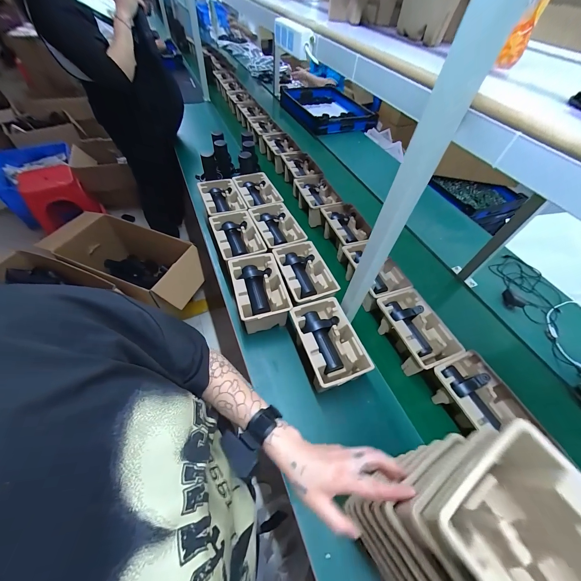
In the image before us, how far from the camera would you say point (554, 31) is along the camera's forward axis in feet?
2.278

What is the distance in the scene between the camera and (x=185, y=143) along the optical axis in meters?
1.624

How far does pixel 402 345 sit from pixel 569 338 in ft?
1.888

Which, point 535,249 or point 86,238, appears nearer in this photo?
point 535,249

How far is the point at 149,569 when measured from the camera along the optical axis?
0.178 metres

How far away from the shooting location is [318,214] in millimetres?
1018

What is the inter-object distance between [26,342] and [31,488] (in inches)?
3.76

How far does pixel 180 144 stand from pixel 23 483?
1.862m

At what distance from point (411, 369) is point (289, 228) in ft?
2.000

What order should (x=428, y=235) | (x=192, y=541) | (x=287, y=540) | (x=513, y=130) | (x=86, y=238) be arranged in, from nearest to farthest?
(x=192, y=541), (x=513, y=130), (x=287, y=540), (x=428, y=235), (x=86, y=238)

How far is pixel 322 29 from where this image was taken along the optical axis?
1.897 feet

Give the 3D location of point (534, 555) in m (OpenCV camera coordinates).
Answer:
(0.244, 0.264, 0.249)

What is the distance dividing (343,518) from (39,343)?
370 millimetres

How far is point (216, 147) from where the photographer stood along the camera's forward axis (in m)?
1.142

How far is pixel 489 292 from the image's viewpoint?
36.75 inches

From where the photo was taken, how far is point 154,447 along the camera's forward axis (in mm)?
216

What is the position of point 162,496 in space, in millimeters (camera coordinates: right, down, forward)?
(-105, 170, 205)

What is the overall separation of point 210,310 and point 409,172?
1522 millimetres

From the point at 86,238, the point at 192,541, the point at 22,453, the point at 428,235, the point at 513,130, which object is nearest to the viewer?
the point at 22,453

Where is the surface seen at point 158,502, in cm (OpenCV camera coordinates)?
(-10.6, 17.0, 20.0)

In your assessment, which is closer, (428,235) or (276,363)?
(276,363)

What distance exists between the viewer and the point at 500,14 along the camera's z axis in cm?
24.8

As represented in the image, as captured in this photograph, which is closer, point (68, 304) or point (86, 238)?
point (68, 304)
